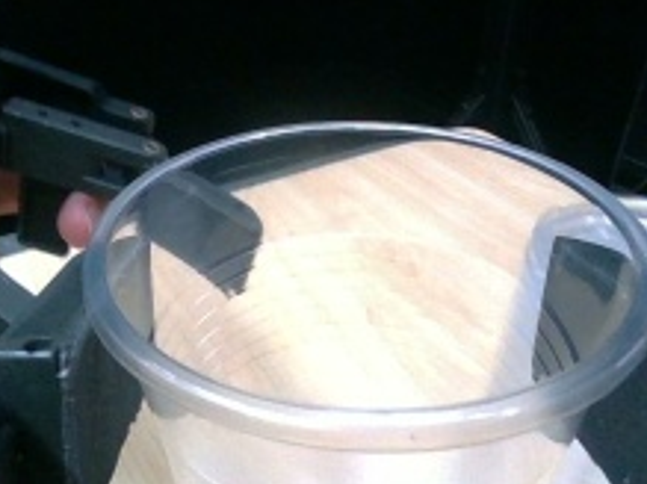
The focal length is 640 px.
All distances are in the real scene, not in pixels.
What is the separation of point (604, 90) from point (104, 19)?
3.496 feet

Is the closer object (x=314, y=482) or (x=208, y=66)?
(x=314, y=482)

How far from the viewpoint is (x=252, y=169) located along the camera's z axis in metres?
0.10

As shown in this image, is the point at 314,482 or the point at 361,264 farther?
the point at 361,264

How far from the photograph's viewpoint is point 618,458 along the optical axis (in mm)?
81

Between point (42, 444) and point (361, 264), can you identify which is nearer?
point (42, 444)

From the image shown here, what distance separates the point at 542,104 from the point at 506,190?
4.838ft

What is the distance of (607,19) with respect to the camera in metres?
1.35

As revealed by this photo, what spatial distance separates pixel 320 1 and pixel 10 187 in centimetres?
96.7

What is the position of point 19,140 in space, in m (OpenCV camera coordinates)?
(-0.090, -0.030, 0.184)

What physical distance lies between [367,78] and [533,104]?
0.45m

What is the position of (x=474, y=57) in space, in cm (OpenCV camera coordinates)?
(32.1, -39.7, 141.0)

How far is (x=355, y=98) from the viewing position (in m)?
1.23

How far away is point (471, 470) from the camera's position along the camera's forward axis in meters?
0.06

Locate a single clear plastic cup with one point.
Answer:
(382, 388)

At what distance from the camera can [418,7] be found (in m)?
1.24

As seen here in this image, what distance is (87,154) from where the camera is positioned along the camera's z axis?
185 mm

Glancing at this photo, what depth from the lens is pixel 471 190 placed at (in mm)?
95
